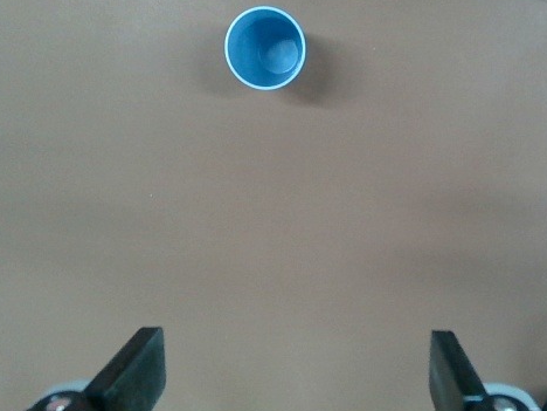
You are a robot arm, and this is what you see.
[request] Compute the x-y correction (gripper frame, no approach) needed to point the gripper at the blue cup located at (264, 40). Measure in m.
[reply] Left: 0.064 m, then up: 0.175 m
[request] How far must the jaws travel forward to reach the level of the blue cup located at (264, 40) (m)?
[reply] 0.390 m
